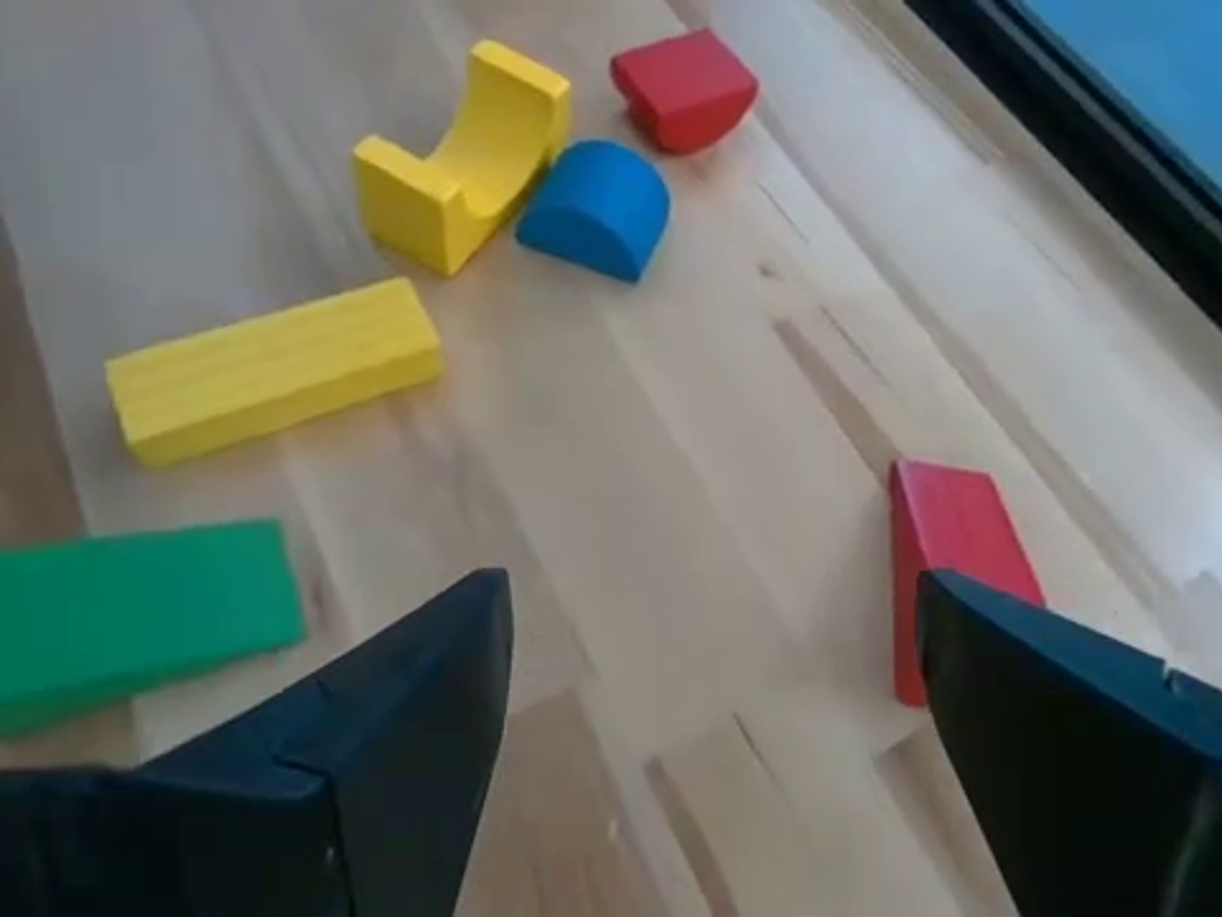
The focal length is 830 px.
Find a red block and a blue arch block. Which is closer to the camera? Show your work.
Red block: pixel (688, 87), depth ≈ 25.3 cm
Blue arch block: pixel (596, 212), depth ≈ 22.4 cm
Comparison: 22.4 < 25.3
Closer: blue arch block
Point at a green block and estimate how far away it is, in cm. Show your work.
Location: (49, 627)
Edges: (92, 541), (109, 700)
Apparent span = √((109 - 92)² + (700 - 541)²) = 160 px
Real span ≈ 3.1 cm
Depth = focal length · real span / apparent span = 830 · 3.1 / 160 = 16.1 cm
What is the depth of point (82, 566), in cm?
16.2
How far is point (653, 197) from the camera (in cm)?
23.6
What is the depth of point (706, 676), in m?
0.189
